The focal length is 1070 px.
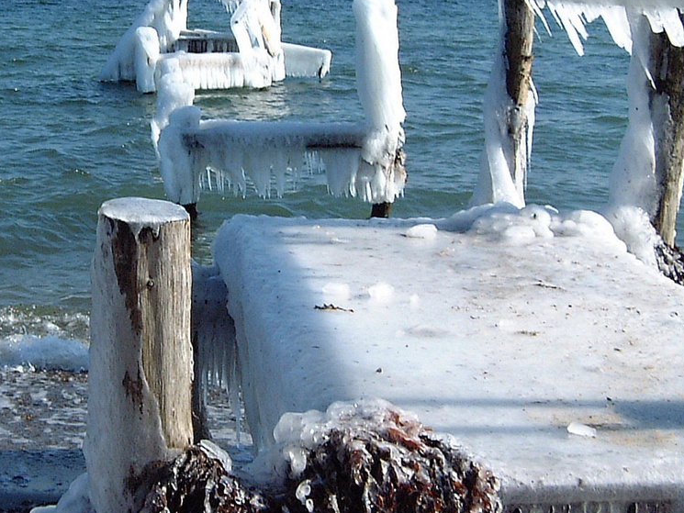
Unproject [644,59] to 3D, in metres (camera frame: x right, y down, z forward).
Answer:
(1.61, -1.05, 5.81)

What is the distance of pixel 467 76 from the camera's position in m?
28.2

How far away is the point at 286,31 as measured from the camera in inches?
1818

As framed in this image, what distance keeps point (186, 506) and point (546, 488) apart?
1.01 metres

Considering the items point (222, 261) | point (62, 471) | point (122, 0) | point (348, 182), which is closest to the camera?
point (222, 261)

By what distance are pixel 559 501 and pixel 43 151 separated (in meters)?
15.7

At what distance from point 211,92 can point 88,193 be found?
35.4 ft

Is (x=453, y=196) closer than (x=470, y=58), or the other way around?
(x=453, y=196)

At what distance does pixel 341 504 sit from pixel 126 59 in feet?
80.8

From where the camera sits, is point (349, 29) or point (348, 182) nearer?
point (348, 182)

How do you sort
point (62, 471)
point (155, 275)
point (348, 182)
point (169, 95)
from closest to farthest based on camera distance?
1. point (155, 275)
2. point (62, 471)
3. point (348, 182)
4. point (169, 95)

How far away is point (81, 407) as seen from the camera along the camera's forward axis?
7588 millimetres

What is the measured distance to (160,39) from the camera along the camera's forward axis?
87.3 feet

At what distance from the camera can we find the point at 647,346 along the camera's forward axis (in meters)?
4.15

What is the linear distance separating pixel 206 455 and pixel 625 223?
348 cm

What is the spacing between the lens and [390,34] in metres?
8.12

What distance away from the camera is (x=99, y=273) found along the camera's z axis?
2943 millimetres

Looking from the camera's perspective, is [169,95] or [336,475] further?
[169,95]

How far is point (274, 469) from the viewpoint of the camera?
3084 mm

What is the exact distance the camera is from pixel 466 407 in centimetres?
350

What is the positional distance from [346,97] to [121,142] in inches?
331

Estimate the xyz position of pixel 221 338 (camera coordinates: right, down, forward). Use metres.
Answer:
(-0.62, 0.42, 5.46)

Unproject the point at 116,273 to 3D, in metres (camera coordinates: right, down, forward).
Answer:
(-0.61, 0.05, 2.89)
